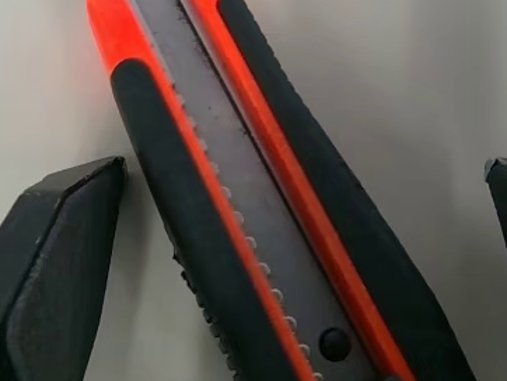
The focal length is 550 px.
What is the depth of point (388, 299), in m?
0.082
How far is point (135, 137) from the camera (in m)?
0.093
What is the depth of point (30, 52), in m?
0.111
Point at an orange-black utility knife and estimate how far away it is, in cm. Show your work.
Pixel: (341, 346)
Edges: (174, 245), (345, 164)
Size in pixels = √((345 - 174)² + (245 - 164)²) = 189 px
Real size ≈ 3.1 cm
Distance = focal length × real size / size in pixels = 550 × 3.1 / 189 = 9.0 cm
